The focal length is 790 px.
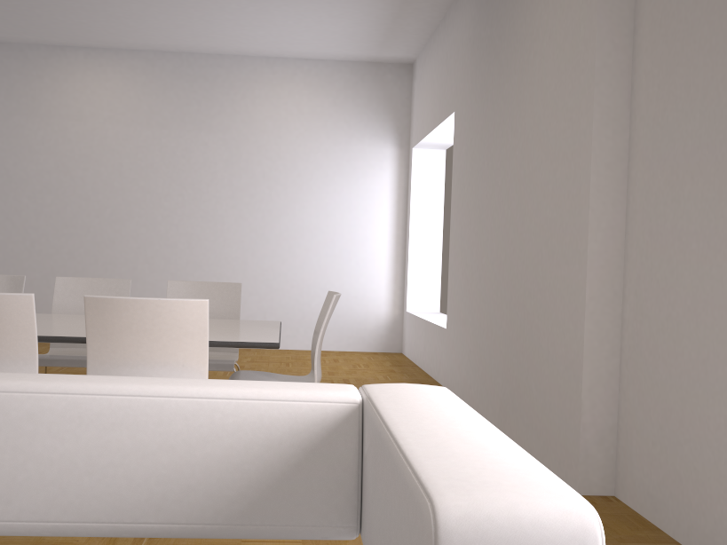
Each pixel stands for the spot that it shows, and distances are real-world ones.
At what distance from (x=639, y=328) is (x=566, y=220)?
74cm

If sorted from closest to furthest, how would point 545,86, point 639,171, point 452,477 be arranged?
point 452,477 → point 639,171 → point 545,86

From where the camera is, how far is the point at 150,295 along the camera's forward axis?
30.5ft

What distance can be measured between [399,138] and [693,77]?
640 centimetres

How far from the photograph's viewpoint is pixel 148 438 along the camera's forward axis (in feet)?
4.50

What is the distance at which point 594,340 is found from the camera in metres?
3.85

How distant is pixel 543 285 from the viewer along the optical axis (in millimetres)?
4460

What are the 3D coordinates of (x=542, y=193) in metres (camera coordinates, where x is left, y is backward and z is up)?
(-1.02, -4.53, 0.45)

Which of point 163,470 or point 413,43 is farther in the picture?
point 413,43

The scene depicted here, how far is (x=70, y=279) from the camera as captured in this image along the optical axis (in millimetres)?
4953

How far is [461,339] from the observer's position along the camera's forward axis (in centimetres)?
645

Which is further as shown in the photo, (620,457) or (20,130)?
(20,130)

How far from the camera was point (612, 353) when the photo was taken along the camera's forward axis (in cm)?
386

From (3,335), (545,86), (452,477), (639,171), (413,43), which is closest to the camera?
(452,477)

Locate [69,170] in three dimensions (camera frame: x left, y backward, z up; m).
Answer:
(3.46, -9.16, 1.20)

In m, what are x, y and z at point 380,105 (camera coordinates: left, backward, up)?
(-0.20, -9.51, 2.02)

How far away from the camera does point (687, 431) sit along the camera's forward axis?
3.21m

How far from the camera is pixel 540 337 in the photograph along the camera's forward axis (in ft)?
14.7

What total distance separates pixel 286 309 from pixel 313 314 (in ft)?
1.11

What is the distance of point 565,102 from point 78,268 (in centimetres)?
672

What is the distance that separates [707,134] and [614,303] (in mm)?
1007

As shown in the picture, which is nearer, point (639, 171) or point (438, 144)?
point (639, 171)

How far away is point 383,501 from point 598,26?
129 inches
